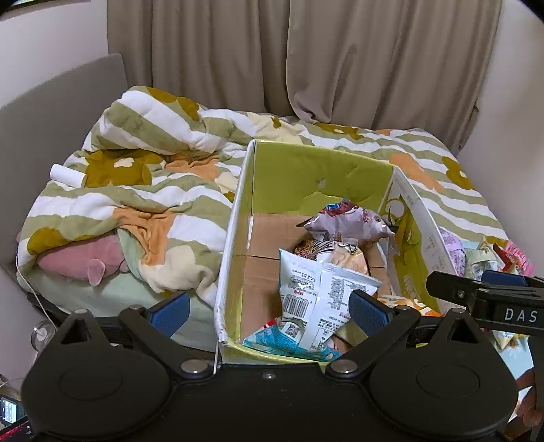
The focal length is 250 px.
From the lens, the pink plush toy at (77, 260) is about 49.0 cm away.
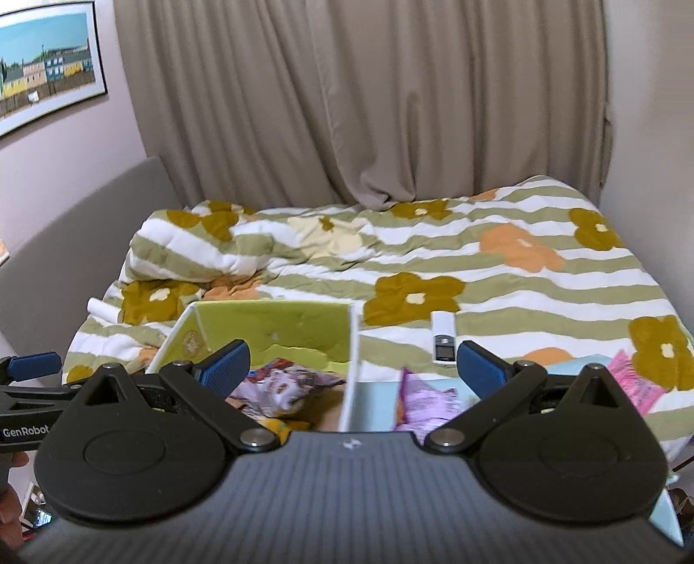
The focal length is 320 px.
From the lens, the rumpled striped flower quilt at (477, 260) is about 90.0 cm away.
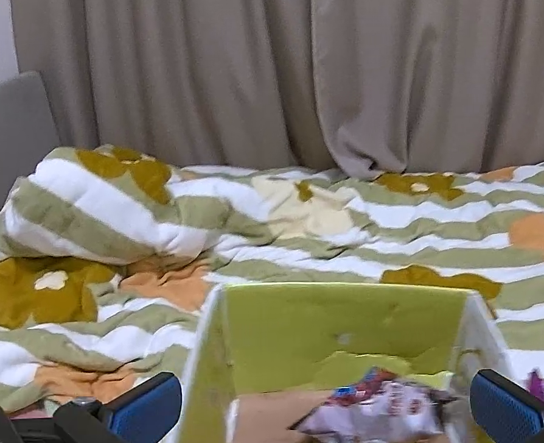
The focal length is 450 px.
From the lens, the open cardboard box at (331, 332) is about 43.2 cm away.
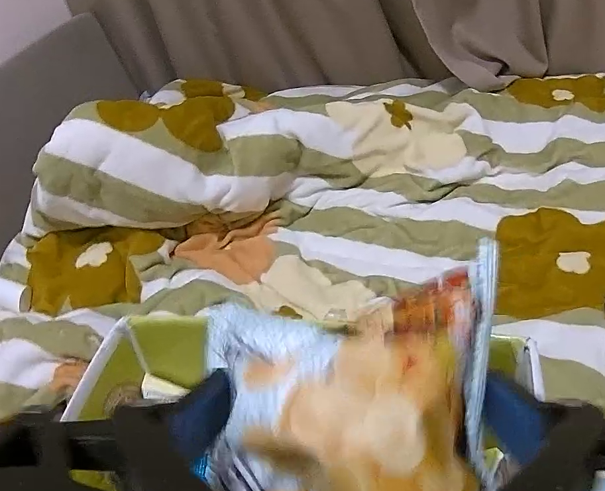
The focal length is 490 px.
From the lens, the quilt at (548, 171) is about 76.2 cm away.
